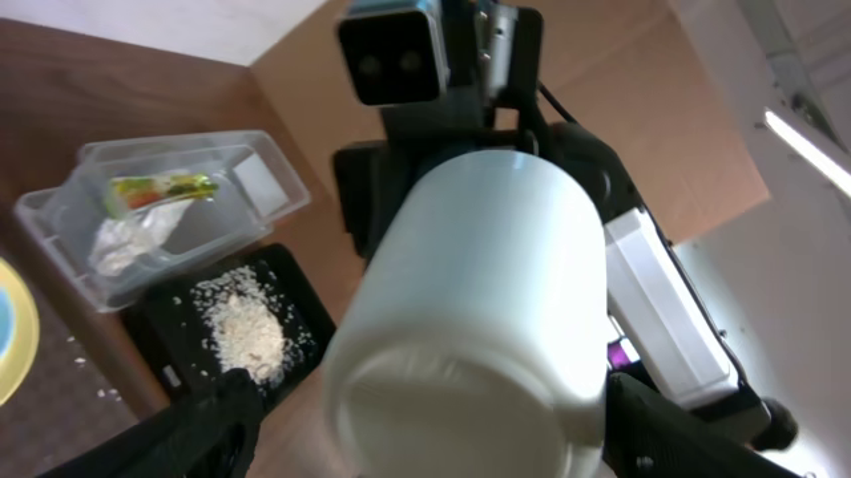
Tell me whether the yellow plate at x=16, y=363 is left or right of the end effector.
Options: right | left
left
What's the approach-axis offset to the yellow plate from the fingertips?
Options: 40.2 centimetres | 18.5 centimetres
18.5 centimetres
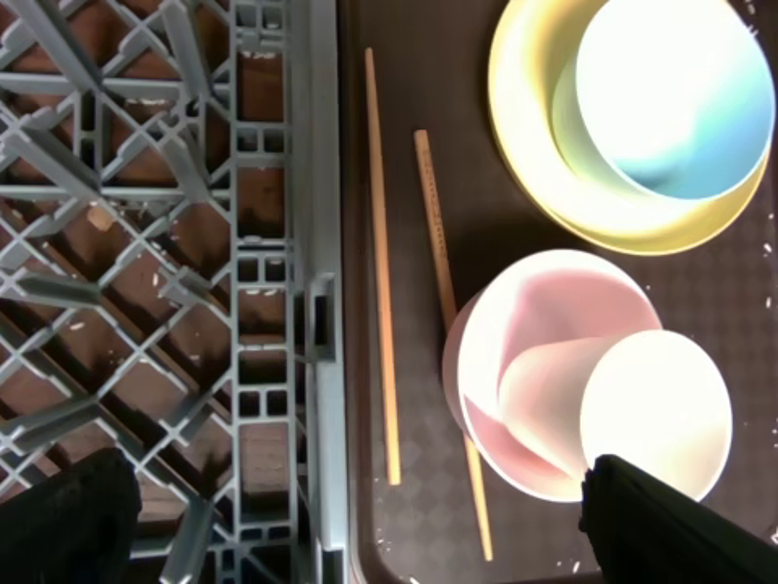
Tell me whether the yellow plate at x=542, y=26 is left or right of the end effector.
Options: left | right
right
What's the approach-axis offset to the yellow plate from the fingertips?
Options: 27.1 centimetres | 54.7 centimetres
27.1 centimetres
